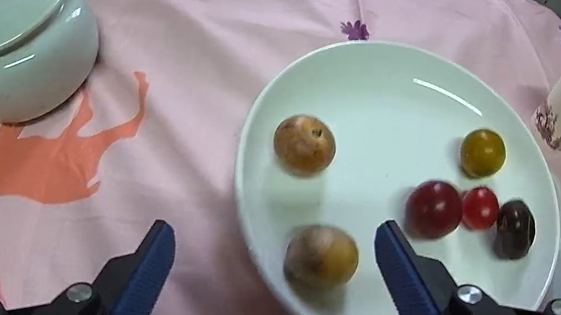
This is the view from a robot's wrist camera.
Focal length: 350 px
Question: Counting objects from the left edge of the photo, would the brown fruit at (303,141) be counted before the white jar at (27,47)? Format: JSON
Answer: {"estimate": "no"}

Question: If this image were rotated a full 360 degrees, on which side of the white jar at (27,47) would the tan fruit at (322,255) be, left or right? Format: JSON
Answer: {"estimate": "right"}

